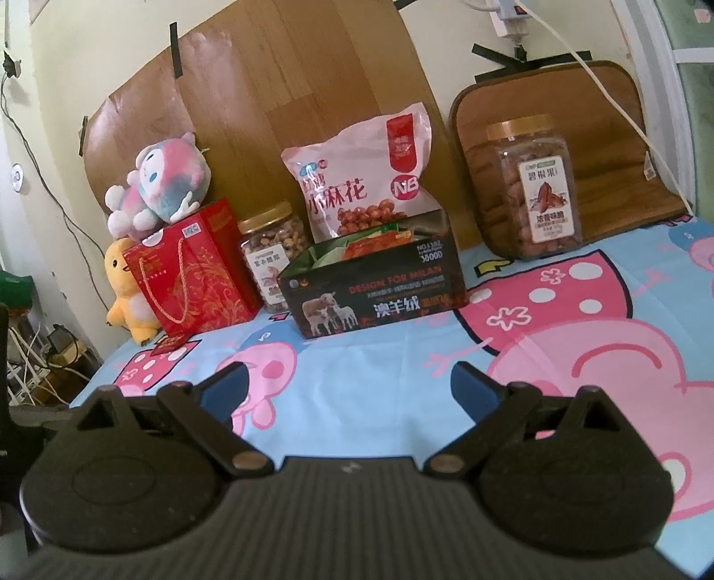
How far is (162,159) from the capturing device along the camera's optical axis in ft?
1.504

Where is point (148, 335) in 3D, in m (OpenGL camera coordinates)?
(-0.419, -0.104, -0.605)

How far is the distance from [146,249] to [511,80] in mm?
647

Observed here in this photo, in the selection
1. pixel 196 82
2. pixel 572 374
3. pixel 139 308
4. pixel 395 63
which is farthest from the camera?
pixel 139 308

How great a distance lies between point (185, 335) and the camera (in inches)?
21.68

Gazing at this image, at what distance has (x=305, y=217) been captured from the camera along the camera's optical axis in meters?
0.545

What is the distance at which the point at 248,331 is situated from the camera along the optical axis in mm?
481

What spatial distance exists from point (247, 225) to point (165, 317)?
258 mm

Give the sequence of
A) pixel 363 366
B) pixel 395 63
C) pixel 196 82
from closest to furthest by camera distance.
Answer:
pixel 363 366 < pixel 395 63 < pixel 196 82

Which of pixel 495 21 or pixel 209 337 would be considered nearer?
pixel 495 21

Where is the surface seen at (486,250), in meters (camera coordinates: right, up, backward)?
(0.202, 0.052, -0.455)

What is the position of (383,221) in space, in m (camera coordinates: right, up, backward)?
(0.049, 0.089, -0.452)

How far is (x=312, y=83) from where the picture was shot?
0.457 meters

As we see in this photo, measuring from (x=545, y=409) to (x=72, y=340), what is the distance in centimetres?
90.8

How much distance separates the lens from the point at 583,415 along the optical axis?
63mm

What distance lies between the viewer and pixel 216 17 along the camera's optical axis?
410mm

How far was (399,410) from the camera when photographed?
0.796 ft

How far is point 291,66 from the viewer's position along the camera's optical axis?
44.6 cm

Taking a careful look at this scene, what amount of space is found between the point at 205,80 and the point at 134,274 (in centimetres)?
37.4

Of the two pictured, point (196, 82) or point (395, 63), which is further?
point (196, 82)

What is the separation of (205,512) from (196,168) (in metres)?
0.538

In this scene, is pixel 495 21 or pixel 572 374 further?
pixel 495 21

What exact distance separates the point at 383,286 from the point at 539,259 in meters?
0.197
